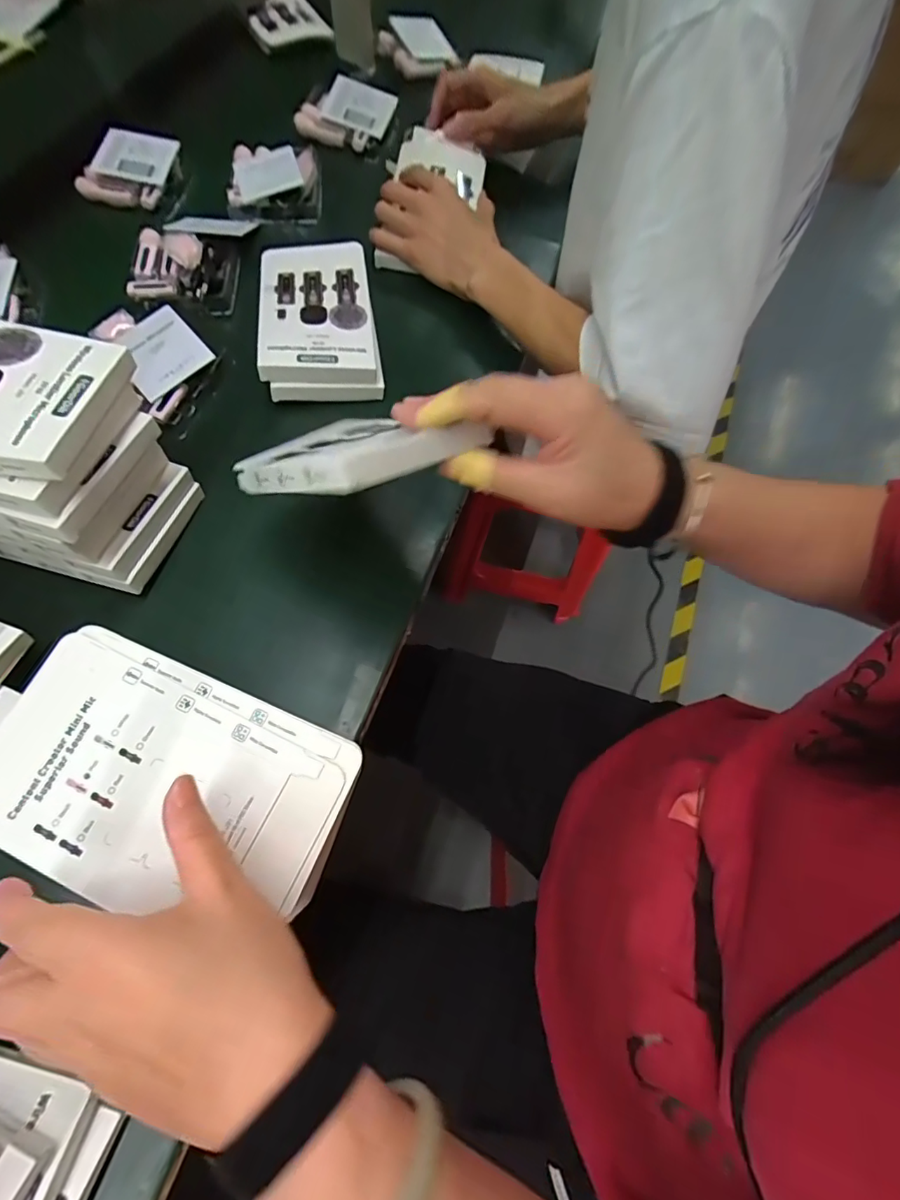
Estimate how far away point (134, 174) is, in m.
0.54
